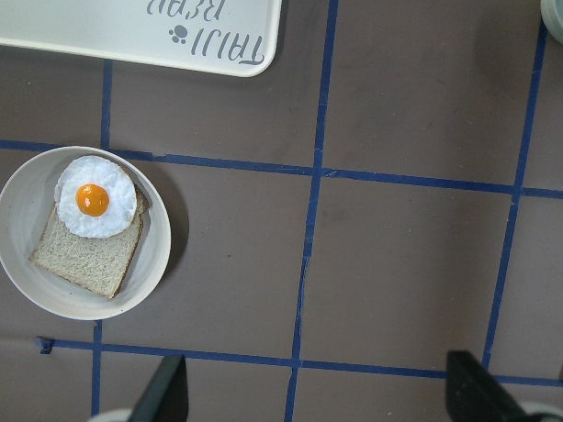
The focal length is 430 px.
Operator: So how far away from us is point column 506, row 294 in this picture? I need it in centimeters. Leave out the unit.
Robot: 52.0
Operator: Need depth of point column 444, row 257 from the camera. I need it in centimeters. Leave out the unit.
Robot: 51.1
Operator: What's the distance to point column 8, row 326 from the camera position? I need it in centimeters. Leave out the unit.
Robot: 52.1
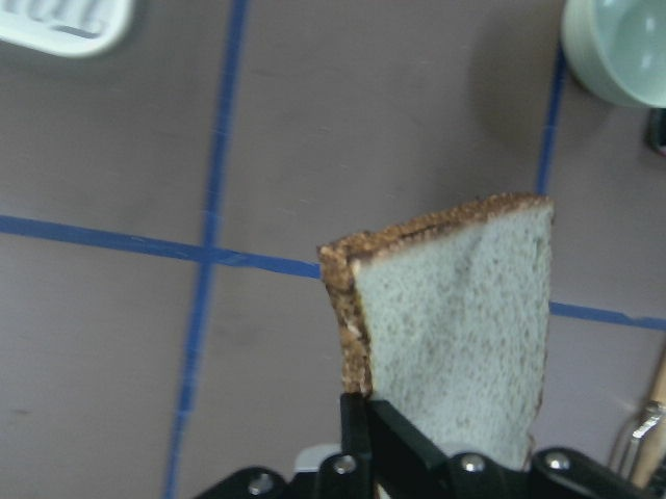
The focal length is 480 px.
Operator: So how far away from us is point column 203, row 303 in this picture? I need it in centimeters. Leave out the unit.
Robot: 30.7
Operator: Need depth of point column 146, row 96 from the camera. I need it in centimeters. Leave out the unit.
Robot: 28.6
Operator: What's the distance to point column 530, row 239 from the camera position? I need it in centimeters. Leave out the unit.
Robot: 18.4
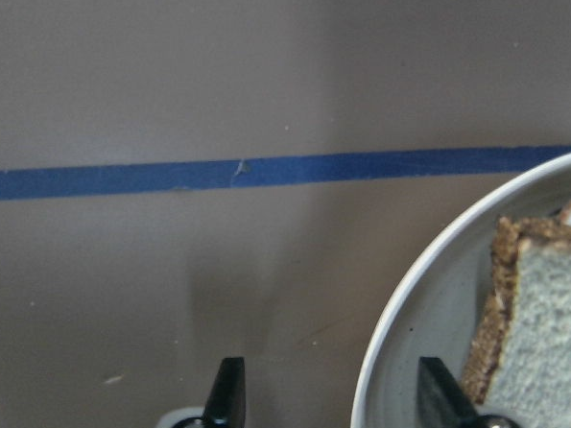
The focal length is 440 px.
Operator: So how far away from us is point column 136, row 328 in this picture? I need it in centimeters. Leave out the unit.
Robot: 16.0
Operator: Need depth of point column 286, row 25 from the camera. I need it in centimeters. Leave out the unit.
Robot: 14.6
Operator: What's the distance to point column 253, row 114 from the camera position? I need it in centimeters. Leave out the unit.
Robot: 15.1
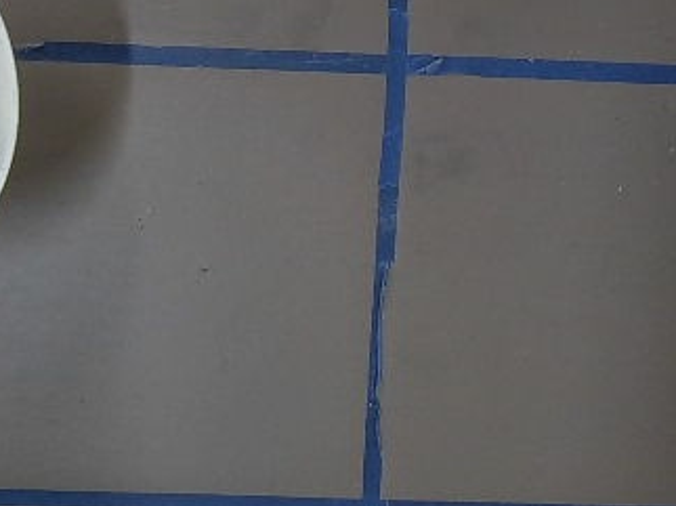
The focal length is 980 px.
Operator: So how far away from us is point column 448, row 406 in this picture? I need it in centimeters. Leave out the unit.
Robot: 52.4
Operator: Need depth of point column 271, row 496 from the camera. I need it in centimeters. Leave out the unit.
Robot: 53.5
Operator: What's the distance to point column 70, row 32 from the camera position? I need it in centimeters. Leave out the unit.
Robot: 47.4
